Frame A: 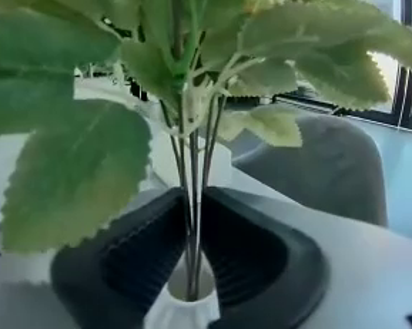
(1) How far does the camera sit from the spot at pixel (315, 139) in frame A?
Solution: 53.9 cm
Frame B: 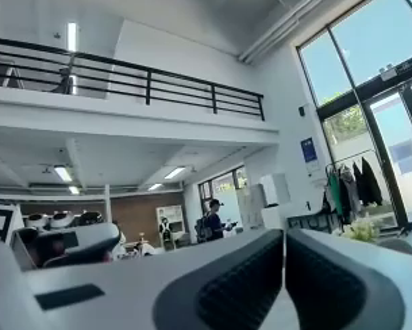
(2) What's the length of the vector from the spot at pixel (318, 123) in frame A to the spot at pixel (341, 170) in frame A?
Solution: 13.5 cm
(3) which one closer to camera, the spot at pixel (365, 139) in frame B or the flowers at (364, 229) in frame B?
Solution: The flowers at (364, 229) in frame B
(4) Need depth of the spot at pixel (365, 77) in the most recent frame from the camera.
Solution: 272.4 cm
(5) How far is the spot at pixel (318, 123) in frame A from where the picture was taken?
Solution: 53.4 cm
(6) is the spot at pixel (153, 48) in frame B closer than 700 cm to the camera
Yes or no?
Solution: Yes
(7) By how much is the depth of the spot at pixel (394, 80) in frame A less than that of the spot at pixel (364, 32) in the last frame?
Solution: 56.5 cm
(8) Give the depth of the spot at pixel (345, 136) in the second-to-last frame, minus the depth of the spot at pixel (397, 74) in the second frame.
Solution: -167.1 cm
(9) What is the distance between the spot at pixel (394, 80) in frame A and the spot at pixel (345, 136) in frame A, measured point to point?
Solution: 260.4 cm
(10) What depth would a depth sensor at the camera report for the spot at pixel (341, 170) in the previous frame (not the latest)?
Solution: 48.1 cm
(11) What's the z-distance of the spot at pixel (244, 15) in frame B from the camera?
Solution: 457.3 cm
